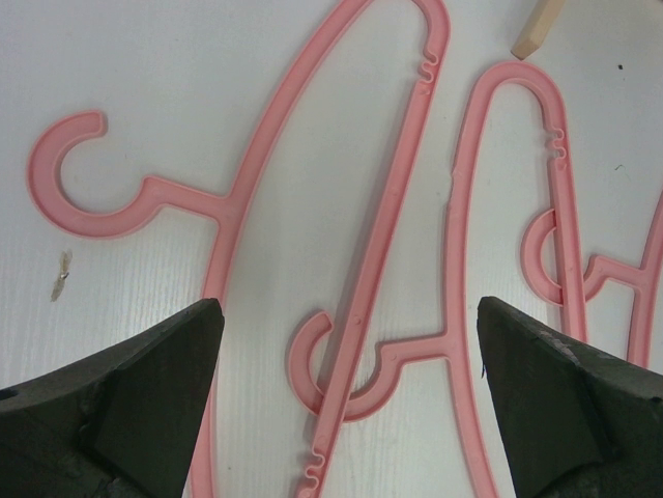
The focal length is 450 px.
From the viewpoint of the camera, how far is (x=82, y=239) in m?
0.278

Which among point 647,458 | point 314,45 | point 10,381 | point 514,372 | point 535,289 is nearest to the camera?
point 647,458

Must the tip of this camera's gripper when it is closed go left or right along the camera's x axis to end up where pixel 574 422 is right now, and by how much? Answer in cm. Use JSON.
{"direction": "right", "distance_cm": 4.0}

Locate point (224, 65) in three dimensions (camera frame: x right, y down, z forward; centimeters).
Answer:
(-7.1, -12.2, 30.2)

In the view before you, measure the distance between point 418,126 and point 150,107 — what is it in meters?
0.182

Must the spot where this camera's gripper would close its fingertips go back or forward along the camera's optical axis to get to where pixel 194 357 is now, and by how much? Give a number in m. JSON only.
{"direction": "back", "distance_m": 0.024}

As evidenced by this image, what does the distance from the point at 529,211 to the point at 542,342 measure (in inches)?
10.63

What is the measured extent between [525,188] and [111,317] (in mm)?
306

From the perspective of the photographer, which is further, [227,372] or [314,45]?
[314,45]

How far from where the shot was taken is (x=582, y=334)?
33.9 cm

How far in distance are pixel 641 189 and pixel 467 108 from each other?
0.564 ft

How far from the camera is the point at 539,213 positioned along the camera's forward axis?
1.122 ft

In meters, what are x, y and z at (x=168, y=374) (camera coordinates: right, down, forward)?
(-0.039, 0.030, 0.108)

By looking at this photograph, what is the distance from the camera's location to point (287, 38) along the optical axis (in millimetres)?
311

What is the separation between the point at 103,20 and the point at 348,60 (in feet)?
0.524

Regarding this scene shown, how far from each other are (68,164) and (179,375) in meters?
0.220

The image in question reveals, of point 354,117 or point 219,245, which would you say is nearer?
point 219,245

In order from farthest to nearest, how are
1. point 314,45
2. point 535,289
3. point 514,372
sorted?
point 535,289 > point 314,45 > point 514,372

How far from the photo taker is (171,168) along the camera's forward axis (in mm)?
291

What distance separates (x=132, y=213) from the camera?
28.5 centimetres

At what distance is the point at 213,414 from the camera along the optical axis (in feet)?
0.941

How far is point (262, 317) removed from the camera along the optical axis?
0.973 ft

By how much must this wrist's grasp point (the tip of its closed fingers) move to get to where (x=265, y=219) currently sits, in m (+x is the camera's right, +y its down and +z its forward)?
(-0.049, -0.039, 0.151)

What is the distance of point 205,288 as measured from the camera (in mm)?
290

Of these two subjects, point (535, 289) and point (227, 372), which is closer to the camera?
point (227, 372)

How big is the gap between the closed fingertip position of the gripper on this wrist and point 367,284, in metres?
0.160

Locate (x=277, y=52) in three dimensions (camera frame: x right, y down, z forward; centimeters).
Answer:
(-3.7, -13.5, 30.9)
